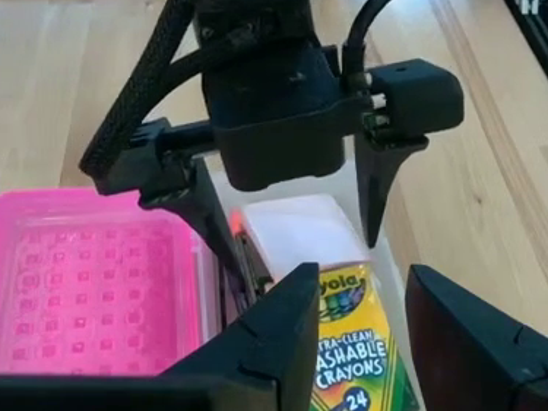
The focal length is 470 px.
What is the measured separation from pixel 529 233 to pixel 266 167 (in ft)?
0.937

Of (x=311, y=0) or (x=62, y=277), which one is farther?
(x=311, y=0)

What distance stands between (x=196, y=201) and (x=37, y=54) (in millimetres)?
348

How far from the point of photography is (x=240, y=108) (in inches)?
7.11

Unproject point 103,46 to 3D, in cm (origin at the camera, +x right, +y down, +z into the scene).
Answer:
(-17.4, -16.4, 50.3)

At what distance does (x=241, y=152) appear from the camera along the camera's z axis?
180 millimetres

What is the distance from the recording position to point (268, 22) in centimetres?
20.0

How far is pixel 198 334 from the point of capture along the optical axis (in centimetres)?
32.1

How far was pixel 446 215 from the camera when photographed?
383 mm

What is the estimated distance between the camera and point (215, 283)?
34.4 centimetres

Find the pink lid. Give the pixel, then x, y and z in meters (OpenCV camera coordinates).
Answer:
(69, 281), at (-0.145, 0.054, 0.354)

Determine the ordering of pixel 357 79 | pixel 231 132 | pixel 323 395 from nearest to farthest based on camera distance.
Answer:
pixel 231 132 → pixel 357 79 → pixel 323 395

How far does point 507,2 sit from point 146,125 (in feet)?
1.621

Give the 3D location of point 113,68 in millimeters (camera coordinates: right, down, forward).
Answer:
(-158, -136, 485)

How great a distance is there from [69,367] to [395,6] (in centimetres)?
48.3

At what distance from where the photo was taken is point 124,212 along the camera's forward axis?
0.379m

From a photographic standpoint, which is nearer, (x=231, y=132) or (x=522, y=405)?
(x=522, y=405)

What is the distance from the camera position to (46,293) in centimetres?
34.8
